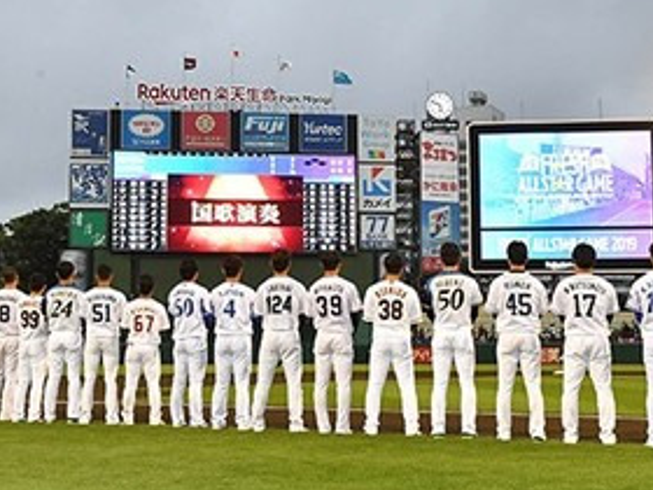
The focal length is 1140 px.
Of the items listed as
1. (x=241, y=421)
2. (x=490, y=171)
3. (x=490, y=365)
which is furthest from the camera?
(x=490, y=365)

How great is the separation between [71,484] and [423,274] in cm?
5611

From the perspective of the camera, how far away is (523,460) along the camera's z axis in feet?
32.5

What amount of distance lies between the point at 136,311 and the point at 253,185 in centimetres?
3088

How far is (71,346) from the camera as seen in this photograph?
15.6 m

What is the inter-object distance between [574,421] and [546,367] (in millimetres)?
26676

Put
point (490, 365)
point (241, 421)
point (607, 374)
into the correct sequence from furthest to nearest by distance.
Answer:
point (490, 365), point (241, 421), point (607, 374)

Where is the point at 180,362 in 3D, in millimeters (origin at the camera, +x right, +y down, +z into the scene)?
(-1884, 1516, 14716)

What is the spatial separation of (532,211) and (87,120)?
26.7 metres

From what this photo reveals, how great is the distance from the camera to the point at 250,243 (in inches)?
1781

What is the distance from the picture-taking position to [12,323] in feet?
53.1

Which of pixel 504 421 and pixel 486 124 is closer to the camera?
pixel 504 421

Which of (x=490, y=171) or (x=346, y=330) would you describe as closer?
(x=346, y=330)

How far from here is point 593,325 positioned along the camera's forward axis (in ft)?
40.5

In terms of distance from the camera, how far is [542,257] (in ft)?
89.2

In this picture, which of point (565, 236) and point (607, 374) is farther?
point (565, 236)

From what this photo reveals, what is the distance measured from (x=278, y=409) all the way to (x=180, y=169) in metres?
28.3

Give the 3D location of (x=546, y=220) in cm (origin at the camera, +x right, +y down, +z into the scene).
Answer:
(511, -58, 2664)

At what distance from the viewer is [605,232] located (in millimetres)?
26798

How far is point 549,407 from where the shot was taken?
20516mm

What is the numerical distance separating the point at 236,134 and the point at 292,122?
2.61 meters

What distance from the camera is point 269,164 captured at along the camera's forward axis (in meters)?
46.6

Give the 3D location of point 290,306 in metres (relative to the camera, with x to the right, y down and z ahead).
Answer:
(-0.44, 0.75, 13.87)
